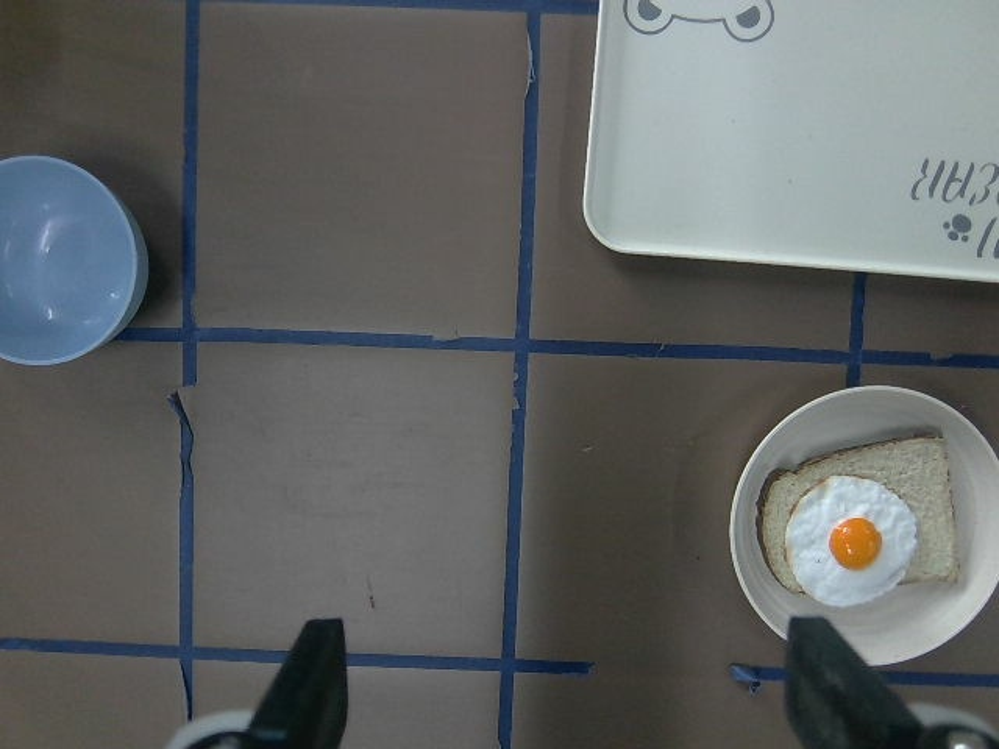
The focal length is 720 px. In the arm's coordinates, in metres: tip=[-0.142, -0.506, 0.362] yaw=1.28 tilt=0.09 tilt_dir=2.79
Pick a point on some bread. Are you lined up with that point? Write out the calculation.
Bread: pixel (910, 467)
Where the gripper would land: (522, 444)
Offset right in the image: about 0.271 m
Offset up in the image: about -0.019 m
Image right, in the arm's axes = (cos(yaw), sin(yaw)) = (cos(1.28), sin(1.28)) = (0.287, 0.958)
Image up, in the arm's axes = (-sin(yaw), cos(yaw)) = (-0.958, 0.287)
Move = offset right * image right + offset up * image up = 0.271 * (0.287, 0.958) + (-0.019) * (-0.958, 0.287) = (0.096, 0.254) m
New position = tip + move = (-0.142, -0.506) + (0.096, 0.254) = (-0.046, -0.252) m
Length of the move = sqrt(0.096^2 + 0.254^2) = 0.272 m
Lined up (within 0.02 m)? 0.272 >= 0.02, so no
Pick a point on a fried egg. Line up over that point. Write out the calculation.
Fried egg: pixel (851, 529)
Where the gripper would land: (522, 444)
Offset right in the image: about 0.224 m
Offset up in the image: about -0.060 m
Image right, in the arm's axes = (cos(yaw), sin(yaw)) = (cos(1.28), sin(1.28)) = (0.287, 0.958)
Image up, in the arm's axes = (-sin(yaw), cos(yaw)) = (-0.958, 0.287)
Move = offset right * image right + offset up * image up = 0.224 * (0.287, 0.958) + (-0.060) * (-0.958, 0.287) = (0.122, 0.197) m
New position = tip + move = (-0.142, -0.506) + (0.122, 0.197) = (-0.020, -0.309) m
Length of the move = sqrt(0.122^2 + 0.197^2) = 0.232 m
Lined up to begin with (within 0.02 m)? 0.232 >= 0.02, so no
